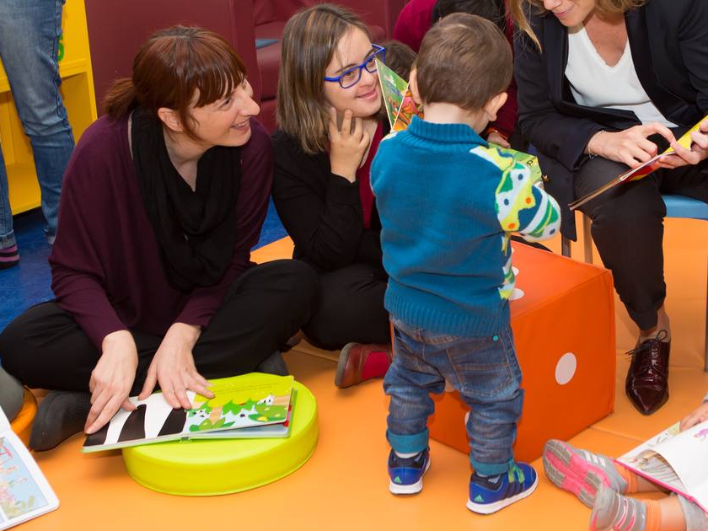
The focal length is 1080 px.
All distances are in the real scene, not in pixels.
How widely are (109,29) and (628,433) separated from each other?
2616 mm

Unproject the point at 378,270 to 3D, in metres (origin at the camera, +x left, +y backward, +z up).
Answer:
(-0.06, -2.46, -0.01)

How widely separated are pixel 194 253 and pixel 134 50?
1831mm

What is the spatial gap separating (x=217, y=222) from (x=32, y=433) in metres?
0.55

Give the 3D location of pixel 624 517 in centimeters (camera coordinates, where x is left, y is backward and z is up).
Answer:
(-44, -175, -41)

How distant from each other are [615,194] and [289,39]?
2.48 feet

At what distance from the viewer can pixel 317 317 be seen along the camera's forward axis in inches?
94.8

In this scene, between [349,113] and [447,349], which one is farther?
[349,113]

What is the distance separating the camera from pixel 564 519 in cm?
188

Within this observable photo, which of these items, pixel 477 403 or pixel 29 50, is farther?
pixel 29 50

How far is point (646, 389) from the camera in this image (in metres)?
2.19

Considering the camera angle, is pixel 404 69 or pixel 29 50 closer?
pixel 404 69

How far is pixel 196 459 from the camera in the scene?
6.60 ft

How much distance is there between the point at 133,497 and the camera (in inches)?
81.3

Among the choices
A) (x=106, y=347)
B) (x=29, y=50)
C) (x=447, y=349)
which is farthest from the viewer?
(x=29, y=50)

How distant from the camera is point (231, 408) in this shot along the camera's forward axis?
83.3 inches

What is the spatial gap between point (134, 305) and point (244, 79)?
537 millimetres

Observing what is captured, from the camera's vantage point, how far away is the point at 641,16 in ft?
7.25

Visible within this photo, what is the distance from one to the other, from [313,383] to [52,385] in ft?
1.80

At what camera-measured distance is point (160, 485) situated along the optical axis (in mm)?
2064

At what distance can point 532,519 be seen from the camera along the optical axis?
6.19 feet

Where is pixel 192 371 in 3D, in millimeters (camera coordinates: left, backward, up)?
(321, -2198, -211)

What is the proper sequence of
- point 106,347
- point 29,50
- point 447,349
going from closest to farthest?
1. point 447,349
2. point 106,347
3. point 29,50
